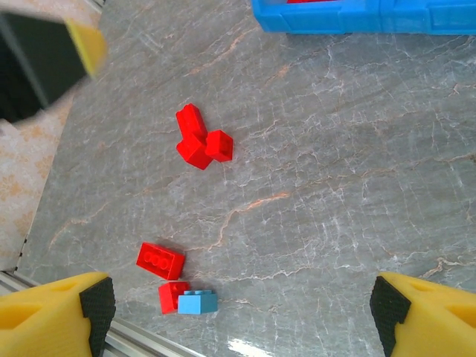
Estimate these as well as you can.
The object referred to as the blue lego @ (x=198, y=301) is roughly 44 mm long.
A gripper closing on the red lego @ (x=158, y=259) needs an opening of about 36 mm.
The camera depth at the red lego @ (x=158, y=259) is 376 mm.
